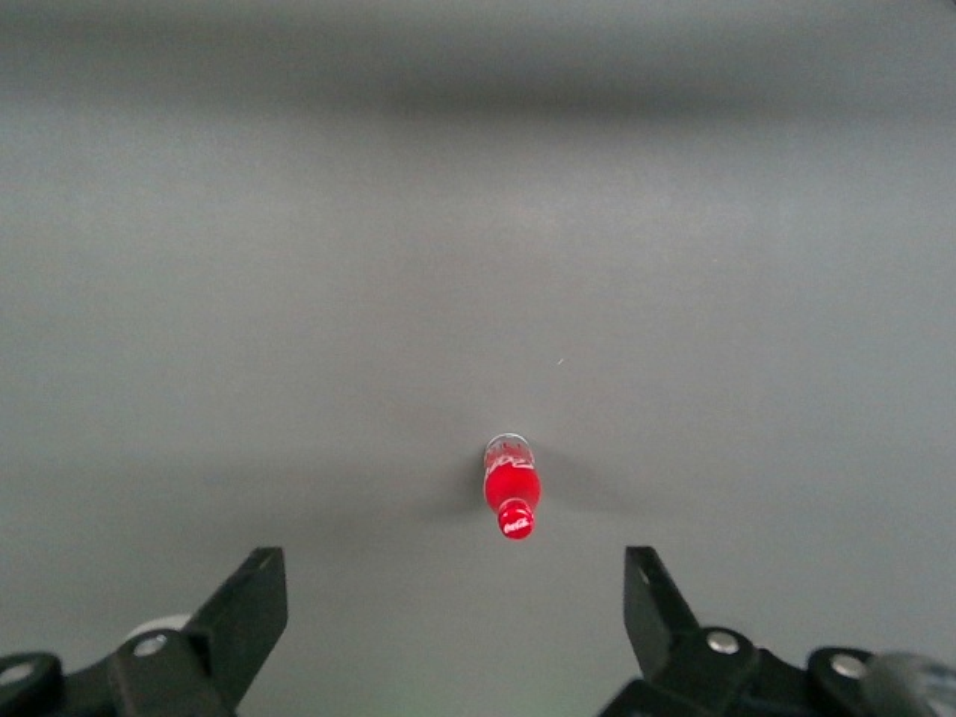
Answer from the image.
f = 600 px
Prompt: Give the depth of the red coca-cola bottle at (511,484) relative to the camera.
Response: 53.6 cm

